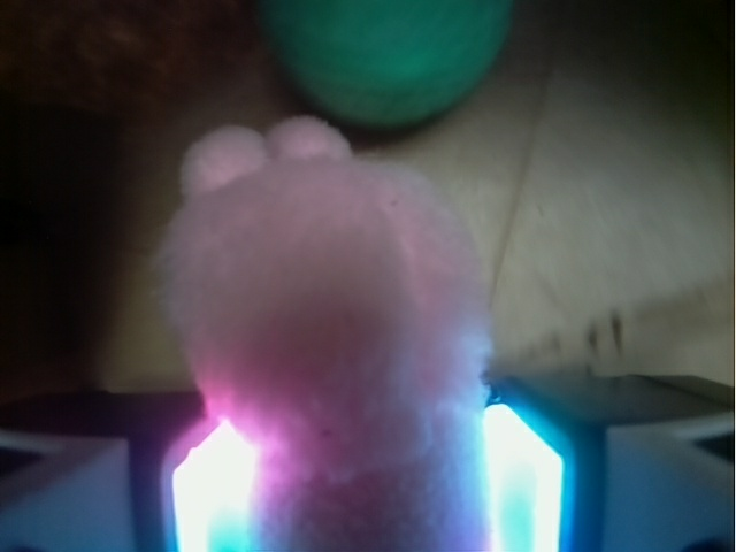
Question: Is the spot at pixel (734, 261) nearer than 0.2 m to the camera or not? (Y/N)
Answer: Y

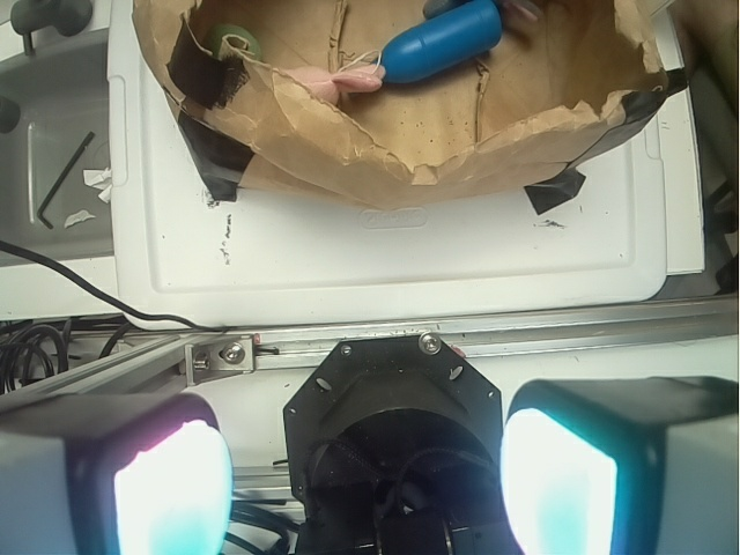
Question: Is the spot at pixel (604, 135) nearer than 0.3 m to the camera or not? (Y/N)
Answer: Y

